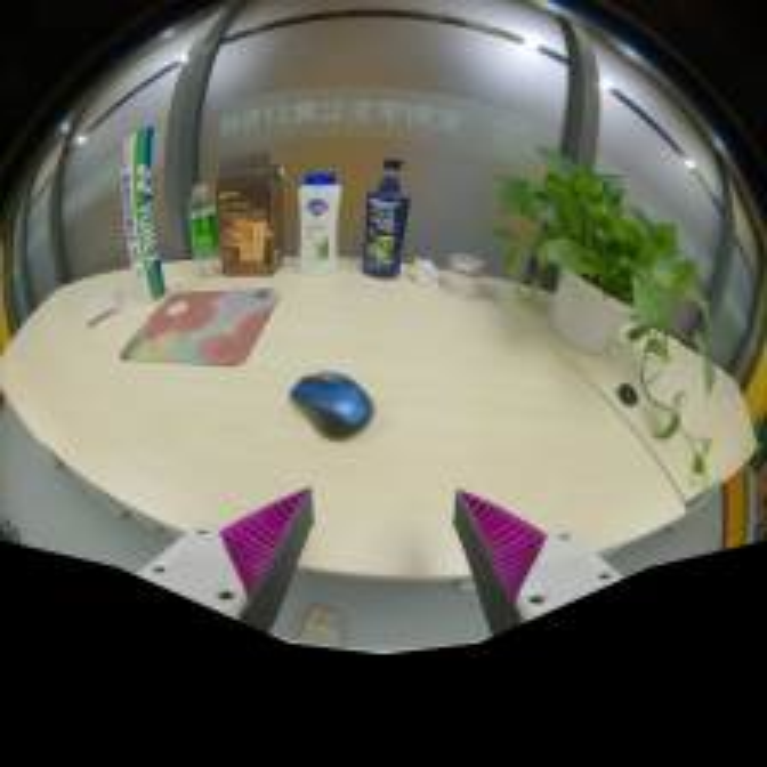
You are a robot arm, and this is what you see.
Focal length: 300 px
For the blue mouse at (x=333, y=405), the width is 5.4 centimeters.
